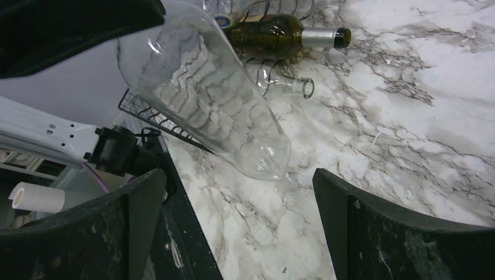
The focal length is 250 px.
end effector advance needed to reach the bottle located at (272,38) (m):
0.318
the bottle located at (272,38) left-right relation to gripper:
right
